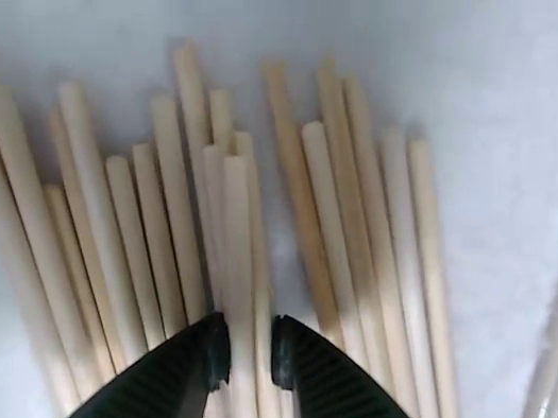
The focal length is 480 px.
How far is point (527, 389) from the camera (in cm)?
15.5
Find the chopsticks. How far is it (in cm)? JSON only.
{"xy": [169, 190], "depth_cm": 12.4}
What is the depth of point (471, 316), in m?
0.14
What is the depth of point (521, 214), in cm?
13.7
